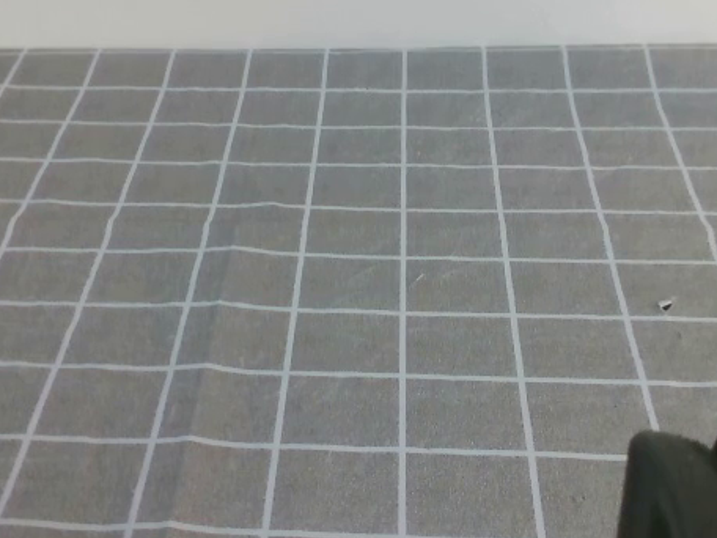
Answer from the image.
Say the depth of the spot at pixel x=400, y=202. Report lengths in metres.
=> 0.498
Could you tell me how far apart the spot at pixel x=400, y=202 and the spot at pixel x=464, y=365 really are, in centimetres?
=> 12.0
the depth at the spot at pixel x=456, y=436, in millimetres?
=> 379
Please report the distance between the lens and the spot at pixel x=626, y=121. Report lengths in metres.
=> 0.552
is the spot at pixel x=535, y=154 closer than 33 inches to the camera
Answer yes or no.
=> Yes
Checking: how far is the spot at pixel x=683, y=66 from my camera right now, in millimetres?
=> 596
